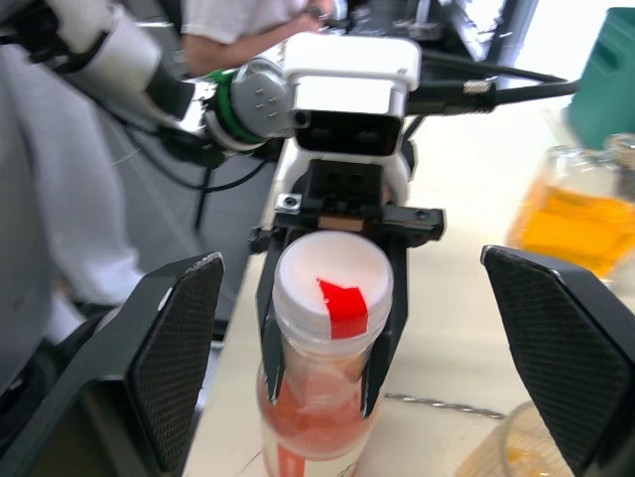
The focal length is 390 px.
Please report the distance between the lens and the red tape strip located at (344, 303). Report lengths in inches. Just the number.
4.4
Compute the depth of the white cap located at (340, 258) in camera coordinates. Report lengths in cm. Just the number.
12.4
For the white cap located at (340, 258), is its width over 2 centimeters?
Yep.
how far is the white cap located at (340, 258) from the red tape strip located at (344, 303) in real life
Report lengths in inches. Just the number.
0.7
